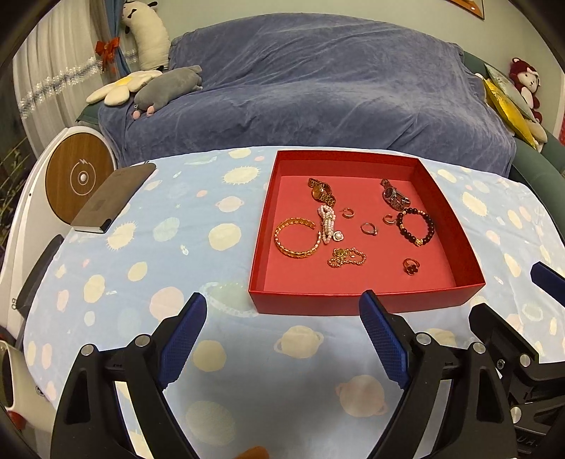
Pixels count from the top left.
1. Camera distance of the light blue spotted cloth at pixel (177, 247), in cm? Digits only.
27.4
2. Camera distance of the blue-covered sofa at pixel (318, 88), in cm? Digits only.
77.6
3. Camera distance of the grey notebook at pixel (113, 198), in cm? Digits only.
34.7
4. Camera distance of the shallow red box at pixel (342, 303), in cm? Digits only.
17.8
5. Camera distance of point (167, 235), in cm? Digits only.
29.0
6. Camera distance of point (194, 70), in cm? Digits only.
92.4
